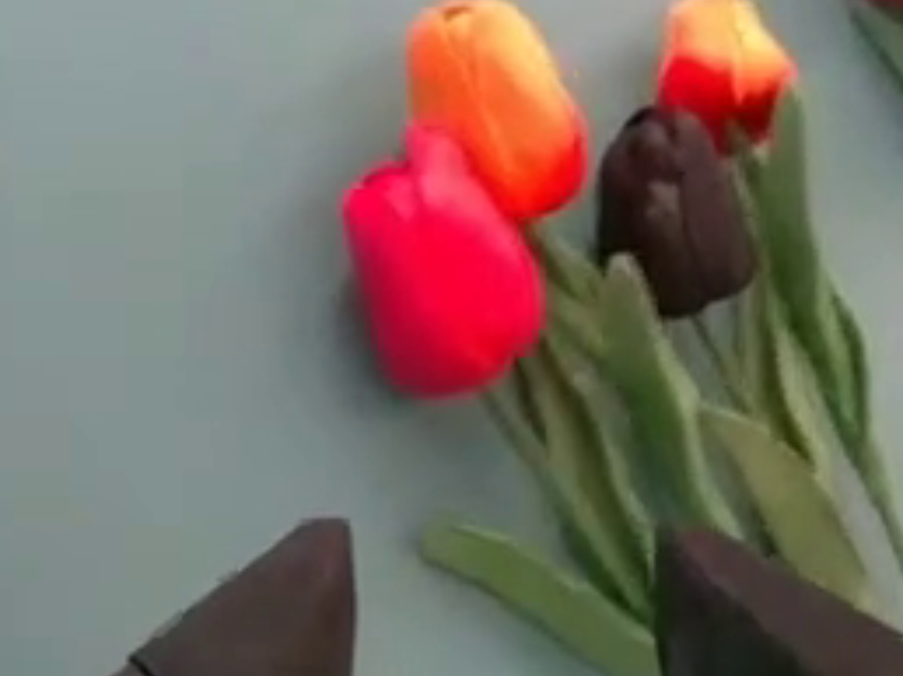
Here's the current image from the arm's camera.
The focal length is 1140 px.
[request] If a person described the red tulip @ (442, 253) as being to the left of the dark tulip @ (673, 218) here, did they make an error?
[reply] no
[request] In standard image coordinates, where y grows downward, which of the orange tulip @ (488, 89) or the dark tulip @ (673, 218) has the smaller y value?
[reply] the orange tulip
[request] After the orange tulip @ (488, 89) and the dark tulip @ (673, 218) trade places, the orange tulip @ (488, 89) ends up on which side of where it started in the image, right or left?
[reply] right
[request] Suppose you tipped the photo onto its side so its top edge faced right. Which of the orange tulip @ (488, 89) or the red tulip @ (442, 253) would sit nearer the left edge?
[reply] the red tulip
